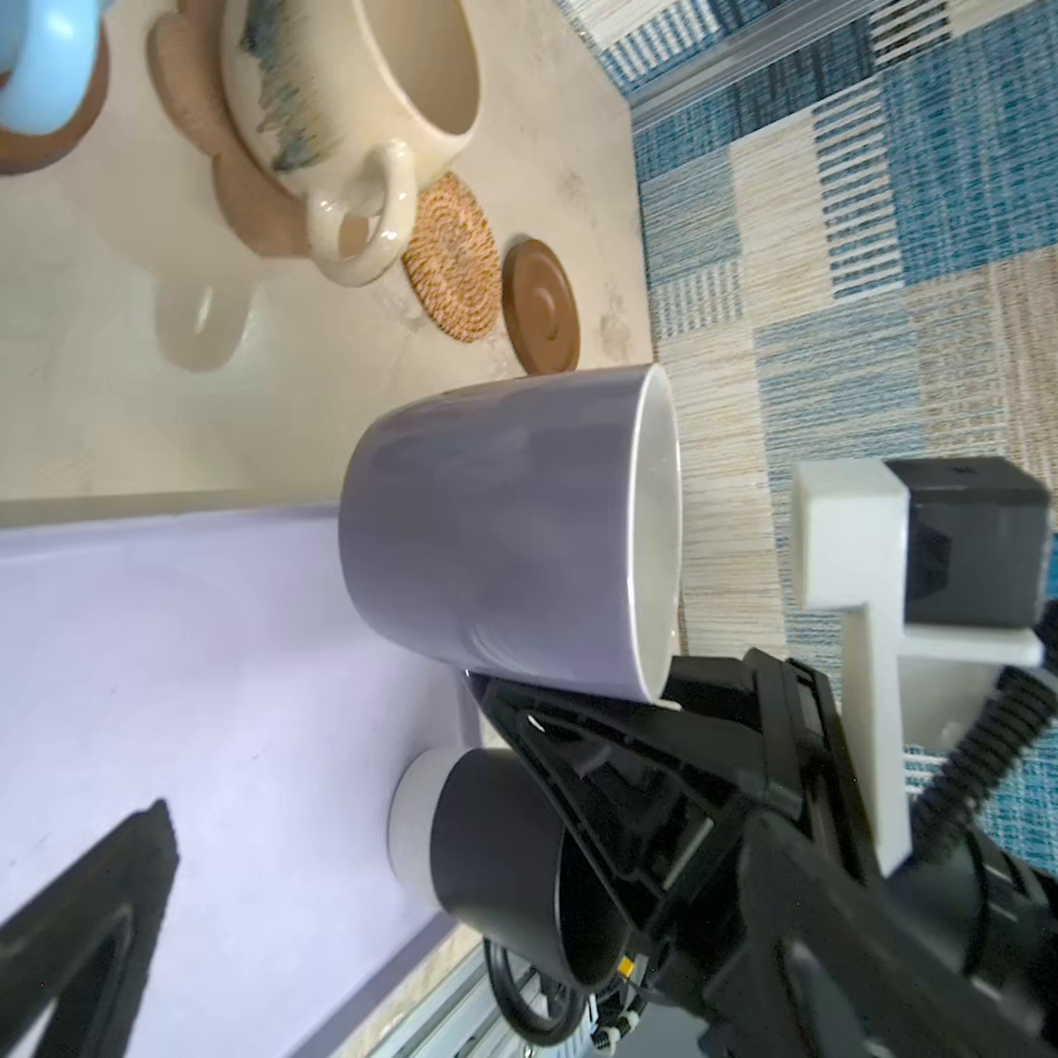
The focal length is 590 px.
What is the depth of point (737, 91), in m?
0.706
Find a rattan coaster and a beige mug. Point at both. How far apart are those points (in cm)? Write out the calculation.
Rattan coaster: at (450, 258), depth ≈ 38.9 cm
Beige mug: at (350, 78), depth ≈ 21.5 cm
Gap across the image ≈ 3.5 cm
Depth gap = 38.9 - 21.5 = 17.4 cm
Straight-line distance = √(gap across the image² + depth gap²) = √(3.5² + 17.4²) = 17.7 cm
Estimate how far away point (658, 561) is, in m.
0.209
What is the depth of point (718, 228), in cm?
72.0
